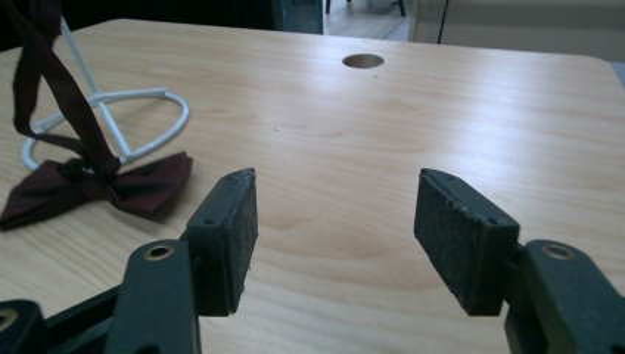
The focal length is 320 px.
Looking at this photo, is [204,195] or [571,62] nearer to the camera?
[204,195]

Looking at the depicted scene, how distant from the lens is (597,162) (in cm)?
21.3

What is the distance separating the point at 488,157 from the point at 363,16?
310.6 cm

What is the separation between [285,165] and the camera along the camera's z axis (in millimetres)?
233

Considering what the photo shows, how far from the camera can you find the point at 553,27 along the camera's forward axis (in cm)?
114.4

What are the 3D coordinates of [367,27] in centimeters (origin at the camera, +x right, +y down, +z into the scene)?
(47.6, -126.4, 267.6)

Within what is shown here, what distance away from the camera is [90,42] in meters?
0.521

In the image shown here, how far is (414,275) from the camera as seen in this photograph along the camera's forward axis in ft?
0.521

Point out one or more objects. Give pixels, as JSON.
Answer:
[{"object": "satiny maroon bow tie", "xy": [96, 185]}, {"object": "white wire rack", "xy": [111, 118]}]

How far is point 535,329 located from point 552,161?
0.654ft

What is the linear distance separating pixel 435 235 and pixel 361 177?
12.8cm

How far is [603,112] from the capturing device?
0.856 feet

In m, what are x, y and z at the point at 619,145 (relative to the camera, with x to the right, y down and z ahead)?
(0.220, -0.023, 0.226)

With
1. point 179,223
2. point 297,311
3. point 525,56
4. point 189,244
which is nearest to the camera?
point 189,244

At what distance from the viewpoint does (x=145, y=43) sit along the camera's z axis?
1.629 ft

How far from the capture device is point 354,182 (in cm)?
21.5

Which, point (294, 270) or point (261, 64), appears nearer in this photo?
point (294, 270)

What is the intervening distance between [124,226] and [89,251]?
0.88 inches
